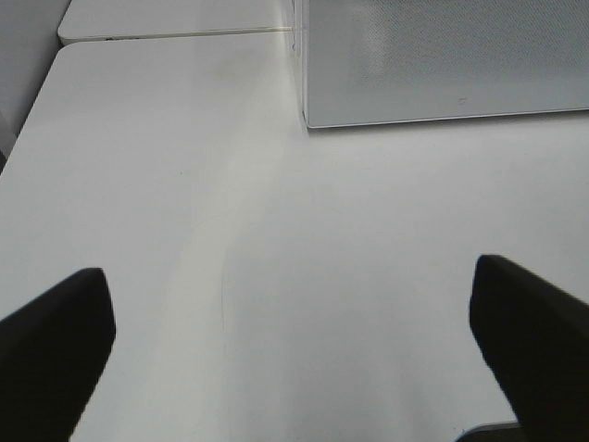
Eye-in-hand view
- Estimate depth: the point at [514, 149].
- Approximately 50.4 cm.
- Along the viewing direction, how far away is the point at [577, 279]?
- Approximately 40.2 cm.
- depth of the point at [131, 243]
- Approximately 44.6 cm.
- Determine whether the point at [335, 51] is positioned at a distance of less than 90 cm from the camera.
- Yes.
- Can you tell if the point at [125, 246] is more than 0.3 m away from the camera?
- Yes.
